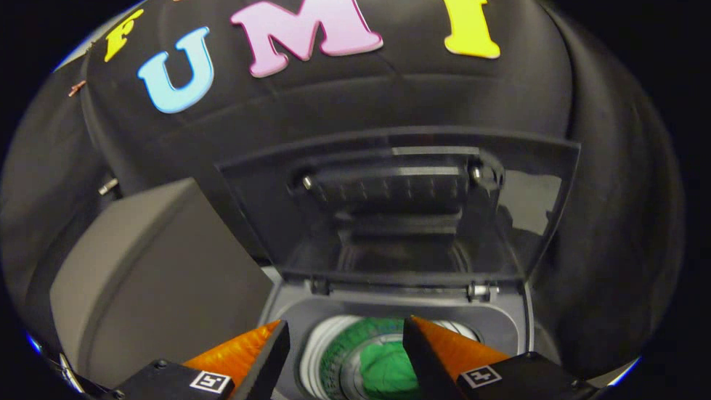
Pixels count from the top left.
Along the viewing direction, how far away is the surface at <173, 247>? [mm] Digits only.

202

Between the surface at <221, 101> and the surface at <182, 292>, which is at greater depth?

surface at <221, 101>

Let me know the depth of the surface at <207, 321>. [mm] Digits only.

217

